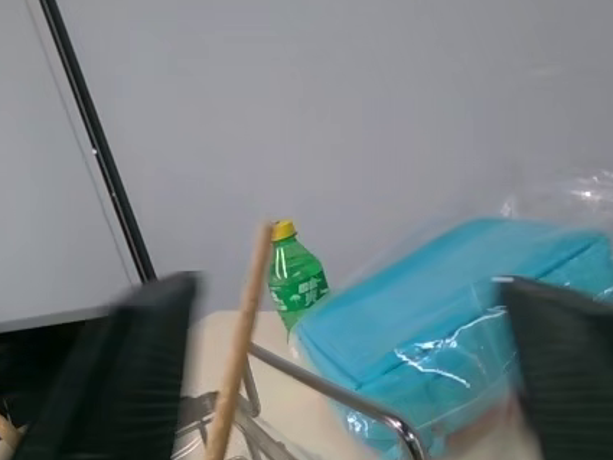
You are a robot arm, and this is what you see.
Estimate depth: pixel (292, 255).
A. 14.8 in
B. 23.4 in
B
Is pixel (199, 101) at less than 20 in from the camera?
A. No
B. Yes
A
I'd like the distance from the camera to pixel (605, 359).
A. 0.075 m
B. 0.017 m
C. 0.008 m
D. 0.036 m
A
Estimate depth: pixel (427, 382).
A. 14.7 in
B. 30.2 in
A
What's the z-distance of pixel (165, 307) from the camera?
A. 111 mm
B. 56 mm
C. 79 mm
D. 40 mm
C
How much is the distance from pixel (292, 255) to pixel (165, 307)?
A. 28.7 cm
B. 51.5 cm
B
